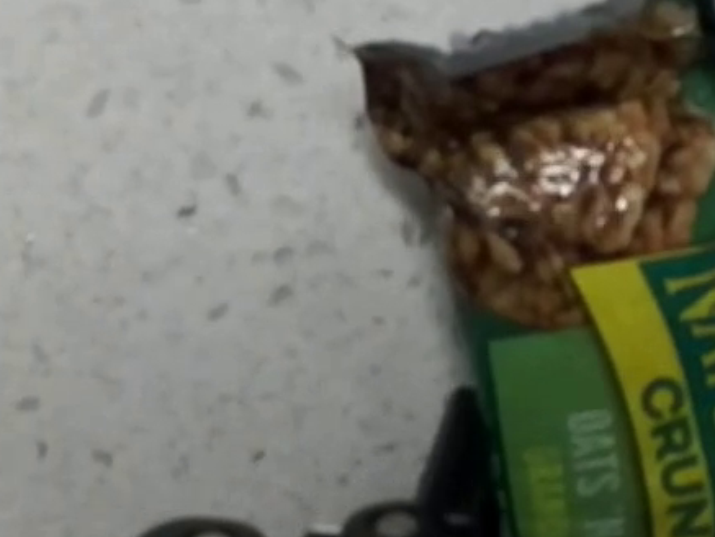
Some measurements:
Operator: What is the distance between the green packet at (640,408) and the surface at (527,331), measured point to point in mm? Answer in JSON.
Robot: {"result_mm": 16}
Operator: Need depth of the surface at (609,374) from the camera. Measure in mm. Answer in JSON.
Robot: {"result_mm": 143}
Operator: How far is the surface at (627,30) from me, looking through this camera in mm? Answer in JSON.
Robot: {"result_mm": 141}
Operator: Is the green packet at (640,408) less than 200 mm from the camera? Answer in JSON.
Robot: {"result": true}
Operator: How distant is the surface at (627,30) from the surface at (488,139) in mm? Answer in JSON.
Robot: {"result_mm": 21}
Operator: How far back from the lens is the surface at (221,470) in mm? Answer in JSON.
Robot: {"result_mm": 167}
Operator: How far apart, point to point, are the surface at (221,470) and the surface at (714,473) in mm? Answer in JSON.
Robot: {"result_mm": 67}
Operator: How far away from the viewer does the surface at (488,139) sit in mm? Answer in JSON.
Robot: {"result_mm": 143}
